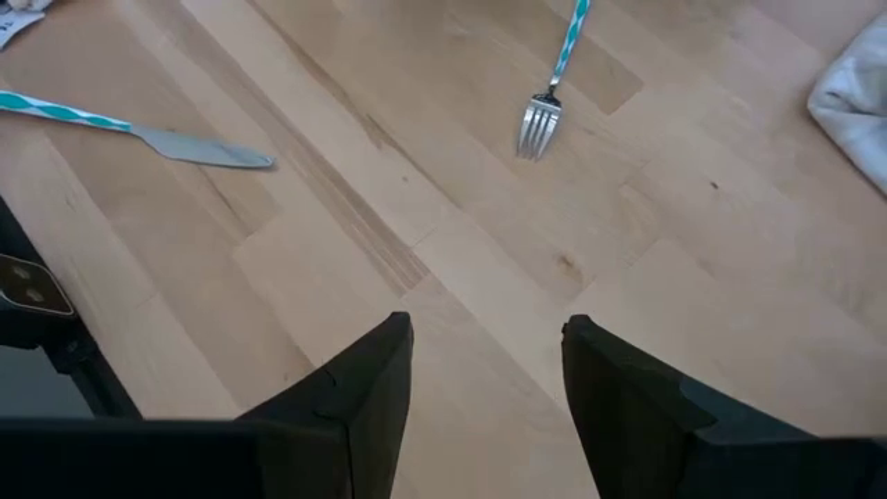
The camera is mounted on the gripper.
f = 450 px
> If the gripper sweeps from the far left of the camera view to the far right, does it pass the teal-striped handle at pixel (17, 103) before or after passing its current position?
before
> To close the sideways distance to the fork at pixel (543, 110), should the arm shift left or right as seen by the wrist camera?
right
